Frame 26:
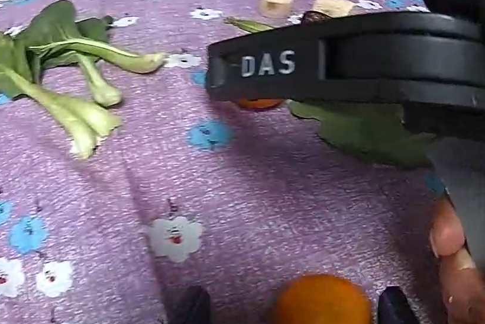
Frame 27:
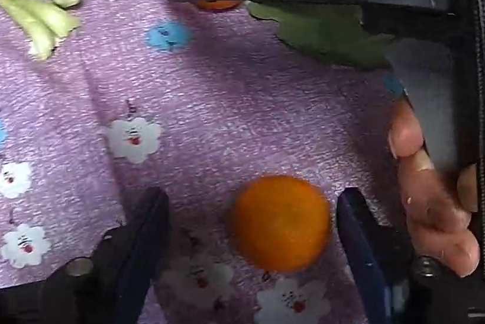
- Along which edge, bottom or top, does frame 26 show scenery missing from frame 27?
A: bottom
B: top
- B
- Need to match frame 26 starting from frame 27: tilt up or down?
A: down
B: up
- B
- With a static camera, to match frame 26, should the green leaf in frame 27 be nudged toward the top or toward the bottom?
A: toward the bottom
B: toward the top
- A
